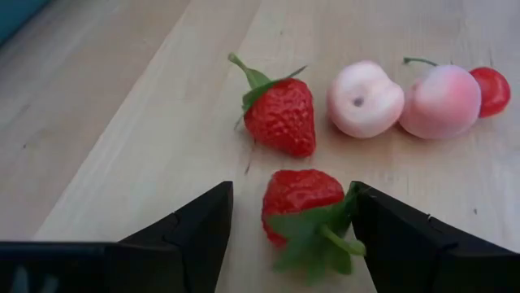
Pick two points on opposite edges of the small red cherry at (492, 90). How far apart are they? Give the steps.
Physical span: about 2.3 cm
Endpoints: (487, 67), (497, 113)
Apparent span = sqrt((497 - 487)^2 + (113 - 67)^2) = 47 px
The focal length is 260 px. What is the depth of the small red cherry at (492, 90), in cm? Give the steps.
Depth = focal length * physical span / apparent span = 260 * 2.3 / 47 = 12.7 cm
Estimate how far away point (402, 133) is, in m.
0.133
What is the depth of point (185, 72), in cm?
14.8
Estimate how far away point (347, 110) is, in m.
0.115
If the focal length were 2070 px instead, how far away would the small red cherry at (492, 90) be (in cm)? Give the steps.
Depth = focal length * physical span / apparent span = 2070 * 2.3 / 47 = 101.3 cm
